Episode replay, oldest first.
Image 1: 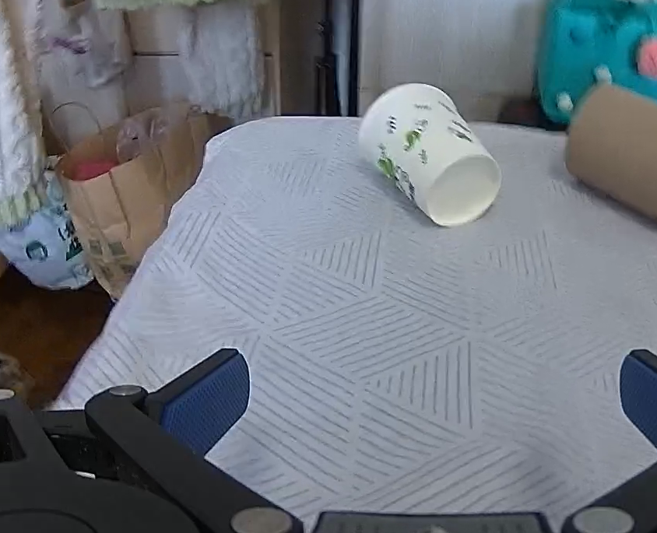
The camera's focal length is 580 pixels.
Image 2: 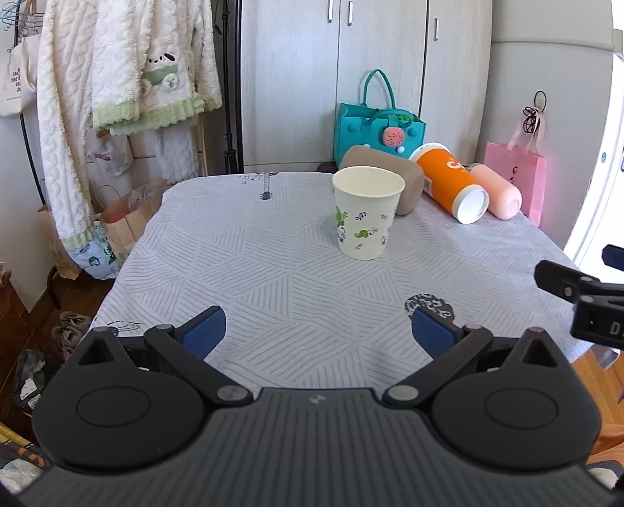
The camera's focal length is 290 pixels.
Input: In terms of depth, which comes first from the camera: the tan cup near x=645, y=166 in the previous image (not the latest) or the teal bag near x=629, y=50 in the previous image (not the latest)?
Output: tan cup
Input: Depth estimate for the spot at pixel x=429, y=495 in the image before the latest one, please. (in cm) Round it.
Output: 20
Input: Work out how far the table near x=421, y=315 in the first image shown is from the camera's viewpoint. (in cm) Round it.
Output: 29
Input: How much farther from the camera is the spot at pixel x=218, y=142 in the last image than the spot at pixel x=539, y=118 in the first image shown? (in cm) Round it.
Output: 31
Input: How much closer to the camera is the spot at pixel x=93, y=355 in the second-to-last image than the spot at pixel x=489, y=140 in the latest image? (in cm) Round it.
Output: 81
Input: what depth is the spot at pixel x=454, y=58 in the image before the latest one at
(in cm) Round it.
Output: 99
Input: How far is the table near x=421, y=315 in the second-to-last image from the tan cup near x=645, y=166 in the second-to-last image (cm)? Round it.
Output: 18
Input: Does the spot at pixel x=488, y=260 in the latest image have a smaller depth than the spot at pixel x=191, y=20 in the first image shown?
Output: yes
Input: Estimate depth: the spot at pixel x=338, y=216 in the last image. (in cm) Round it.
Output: 28
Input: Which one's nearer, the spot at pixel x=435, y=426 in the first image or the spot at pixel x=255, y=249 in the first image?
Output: spot at pixel x=435, y=426 in the first image
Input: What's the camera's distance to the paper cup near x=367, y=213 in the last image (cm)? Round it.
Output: 26
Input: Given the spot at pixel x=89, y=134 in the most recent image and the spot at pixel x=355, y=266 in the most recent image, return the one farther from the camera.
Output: spot at pixel x=89, y=134 in the most recent image
